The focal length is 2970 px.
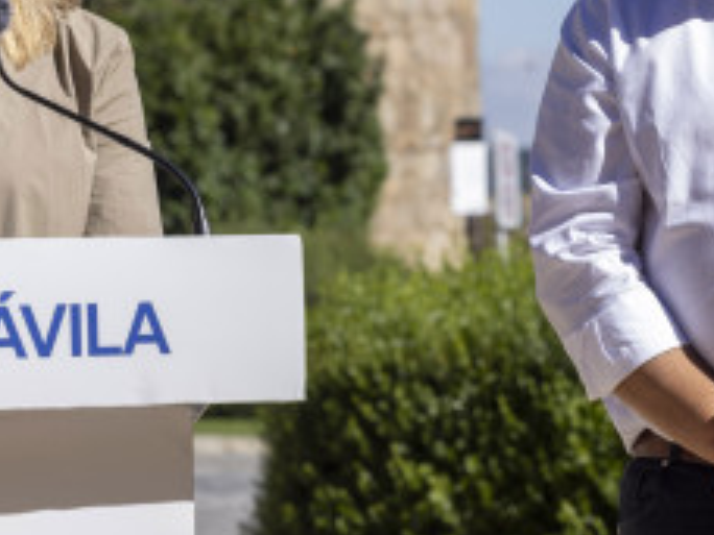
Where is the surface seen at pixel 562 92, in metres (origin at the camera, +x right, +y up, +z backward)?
(0.27, 0.23, -3.87)

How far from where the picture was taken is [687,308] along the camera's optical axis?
372 centimetres

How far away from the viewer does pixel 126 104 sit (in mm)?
3847

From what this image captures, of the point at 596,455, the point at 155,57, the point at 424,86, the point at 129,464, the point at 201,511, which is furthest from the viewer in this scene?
the point at 424,86

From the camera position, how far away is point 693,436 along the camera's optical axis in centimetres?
362

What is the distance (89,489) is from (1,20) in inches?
24.2

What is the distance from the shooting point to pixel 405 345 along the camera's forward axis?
33.7ft

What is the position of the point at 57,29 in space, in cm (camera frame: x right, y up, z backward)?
(-38, 31, -385)

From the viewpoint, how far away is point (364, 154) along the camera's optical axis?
38243 mm

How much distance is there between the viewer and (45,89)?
3.78 meters

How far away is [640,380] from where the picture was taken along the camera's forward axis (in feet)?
12.0

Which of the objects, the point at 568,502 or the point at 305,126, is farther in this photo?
the point at 305,126

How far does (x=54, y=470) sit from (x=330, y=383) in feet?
23.1

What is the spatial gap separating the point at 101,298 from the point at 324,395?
23.3ft

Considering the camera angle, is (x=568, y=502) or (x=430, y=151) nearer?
(x=568, y=502)

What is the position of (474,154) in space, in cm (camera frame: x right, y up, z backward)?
(100, 96, -2536)

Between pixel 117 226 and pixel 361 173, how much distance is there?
1362 inches

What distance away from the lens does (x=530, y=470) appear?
9.79 meters

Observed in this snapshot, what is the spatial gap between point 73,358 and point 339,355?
715 centimetres

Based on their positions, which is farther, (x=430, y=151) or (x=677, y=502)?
(x=430, y=151)

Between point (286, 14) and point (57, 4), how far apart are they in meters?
34.3

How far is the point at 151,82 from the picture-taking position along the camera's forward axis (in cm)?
3632

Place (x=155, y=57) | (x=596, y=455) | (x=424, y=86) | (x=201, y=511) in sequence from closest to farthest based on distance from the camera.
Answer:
(x=596, y=455)
(x=201, y=511)
(x=155, y=57)
(x=424, y=86)
